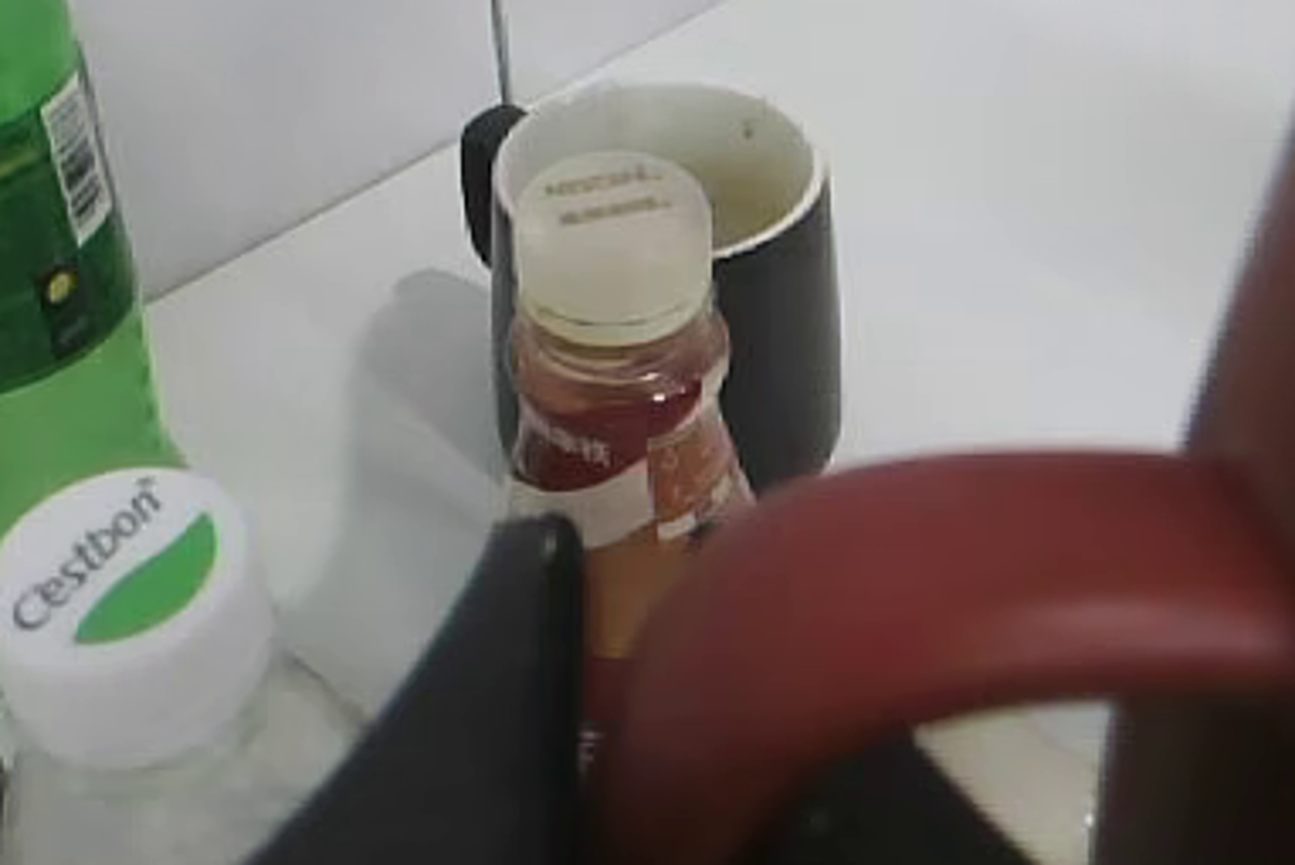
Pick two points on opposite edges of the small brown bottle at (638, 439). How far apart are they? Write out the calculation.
True span ≈ 3.8 cm
Endpoints: (513, 456), (728, 427)
Span in the image = √((728 − 513)² + (456 − 427)²) = 217 px
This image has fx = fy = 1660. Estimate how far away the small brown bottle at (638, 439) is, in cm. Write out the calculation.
Depth = focal length × true span ÷ span in the image = 1660 × 3.8 ÷ 217 = 29.1 cm
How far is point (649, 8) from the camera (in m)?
0.638
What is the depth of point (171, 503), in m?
0.204
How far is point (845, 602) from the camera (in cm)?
7.4
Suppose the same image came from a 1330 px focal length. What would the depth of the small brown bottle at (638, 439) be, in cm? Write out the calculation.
Depth = focal length × true span ÷ span in the image = 1330 × 3.8 ÷ 217 = 23.3 cm
